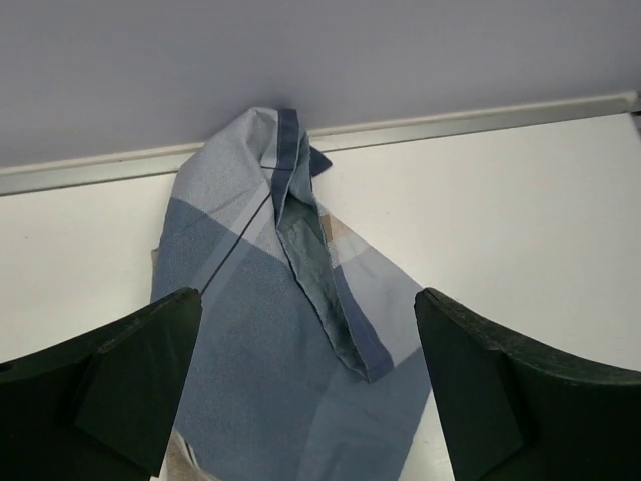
what depth is point (204, 305) at

40.4 cm.

From where this photo was taken, how far away is point (244, 82)?

39.0 cm.

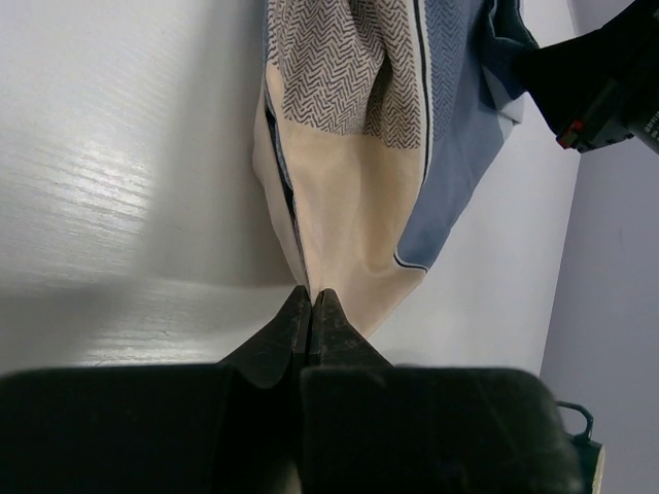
what depth is point (239, 69) at

16.0 cm.

From where this photo was taken, how far away is point (355, 347)?

9.0 cm.

